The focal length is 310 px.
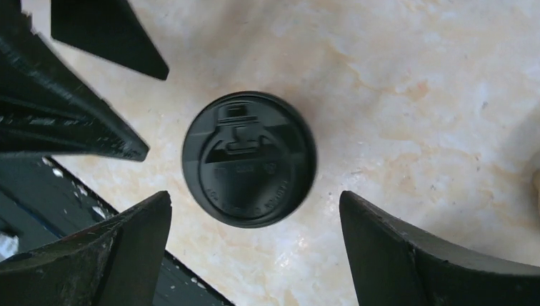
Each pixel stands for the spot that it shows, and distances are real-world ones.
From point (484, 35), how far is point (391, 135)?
11.1 cm

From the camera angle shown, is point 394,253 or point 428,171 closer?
point 394,253

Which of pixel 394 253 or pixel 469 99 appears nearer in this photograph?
pixel 394 253

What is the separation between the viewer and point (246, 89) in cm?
28.9

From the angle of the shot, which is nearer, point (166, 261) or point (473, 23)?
point (473, 23)

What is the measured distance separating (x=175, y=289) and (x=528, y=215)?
350 mm

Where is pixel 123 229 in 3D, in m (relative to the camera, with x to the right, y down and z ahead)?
(-0.045, 0.024, 0.094)

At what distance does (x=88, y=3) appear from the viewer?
185mm

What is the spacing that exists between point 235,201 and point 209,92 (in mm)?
134

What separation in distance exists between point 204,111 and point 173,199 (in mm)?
151

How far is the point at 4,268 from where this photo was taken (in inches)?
2.25

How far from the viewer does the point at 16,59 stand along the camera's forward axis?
0.361 feet

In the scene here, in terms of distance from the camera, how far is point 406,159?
0.283 meters

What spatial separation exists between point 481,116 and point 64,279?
31.4 centimetres

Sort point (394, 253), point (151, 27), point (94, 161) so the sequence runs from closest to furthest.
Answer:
point (394, 253), point (151, 27), point (94, 161)

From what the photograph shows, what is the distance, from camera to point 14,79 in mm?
127

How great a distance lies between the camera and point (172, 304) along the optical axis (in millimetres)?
330

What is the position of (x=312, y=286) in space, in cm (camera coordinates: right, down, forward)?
(4.3, 13.5, 31.3)

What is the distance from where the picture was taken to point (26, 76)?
0.418ft

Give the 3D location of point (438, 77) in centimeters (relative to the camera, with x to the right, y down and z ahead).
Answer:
(14.6, -6.6, 27.0)

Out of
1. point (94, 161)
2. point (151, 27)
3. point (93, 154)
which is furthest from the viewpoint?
point (94, 161)

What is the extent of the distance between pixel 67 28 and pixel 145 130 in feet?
0.408

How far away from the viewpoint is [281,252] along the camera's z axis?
12.22 inches
